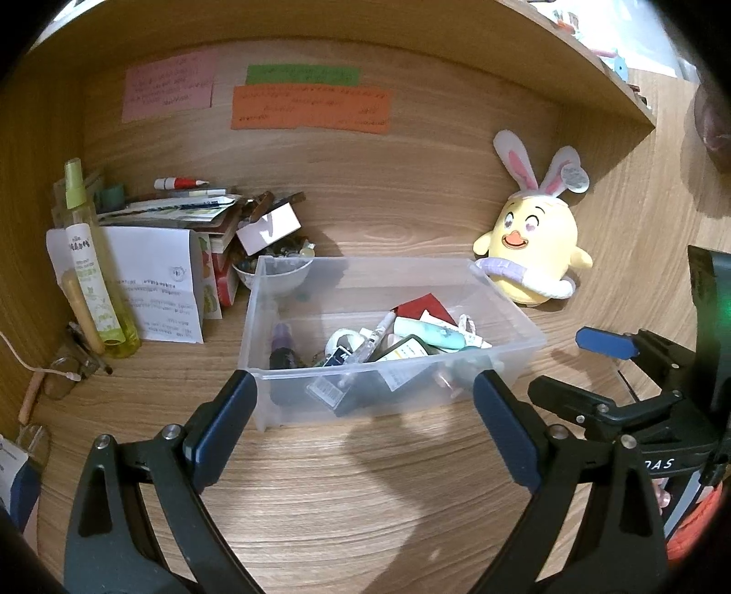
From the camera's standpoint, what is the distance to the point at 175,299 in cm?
23.9

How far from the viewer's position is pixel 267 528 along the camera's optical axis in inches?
5.26

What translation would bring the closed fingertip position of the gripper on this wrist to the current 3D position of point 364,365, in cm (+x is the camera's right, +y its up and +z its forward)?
(0.0, -1.1, 5.0)

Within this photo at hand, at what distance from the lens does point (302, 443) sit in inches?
7.82

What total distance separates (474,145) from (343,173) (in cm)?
21.2

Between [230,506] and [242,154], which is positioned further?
[242,154]

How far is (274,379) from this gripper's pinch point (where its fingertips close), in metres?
0.07

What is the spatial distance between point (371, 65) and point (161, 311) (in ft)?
1.30

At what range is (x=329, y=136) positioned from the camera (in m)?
0.33

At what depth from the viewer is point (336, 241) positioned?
0.41 m

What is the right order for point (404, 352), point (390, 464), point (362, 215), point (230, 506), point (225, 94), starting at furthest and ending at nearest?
point (362, 215), point (225, 94), point (404, 352), point (390, 464), point (230, 506)

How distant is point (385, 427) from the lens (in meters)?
0.22

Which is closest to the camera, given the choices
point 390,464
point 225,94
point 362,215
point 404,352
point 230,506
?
point 230,506

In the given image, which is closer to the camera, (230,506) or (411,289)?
(230,506)

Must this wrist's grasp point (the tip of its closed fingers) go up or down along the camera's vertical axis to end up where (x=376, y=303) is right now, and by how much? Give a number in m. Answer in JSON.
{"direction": "up", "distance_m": 0.025}

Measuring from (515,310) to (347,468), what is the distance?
0.716 ft

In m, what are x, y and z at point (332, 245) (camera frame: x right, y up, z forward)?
(-0.049, 0.076, 0.416)

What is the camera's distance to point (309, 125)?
1.029ft

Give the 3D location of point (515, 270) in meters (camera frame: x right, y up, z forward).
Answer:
(0.203, 0.034, 0.342)

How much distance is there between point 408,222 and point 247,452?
0.38m

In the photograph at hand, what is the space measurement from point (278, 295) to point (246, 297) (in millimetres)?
68

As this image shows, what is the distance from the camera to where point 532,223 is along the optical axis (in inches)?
13.41

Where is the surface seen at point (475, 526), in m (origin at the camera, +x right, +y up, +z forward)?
(0.081, -0.170, 0.143)

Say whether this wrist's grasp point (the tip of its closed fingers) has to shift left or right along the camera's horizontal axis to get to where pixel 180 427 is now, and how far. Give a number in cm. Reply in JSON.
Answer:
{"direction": "left", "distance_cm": 5.7}

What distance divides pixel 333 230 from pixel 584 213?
413 millimetres

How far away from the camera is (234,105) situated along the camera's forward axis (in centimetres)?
27.2
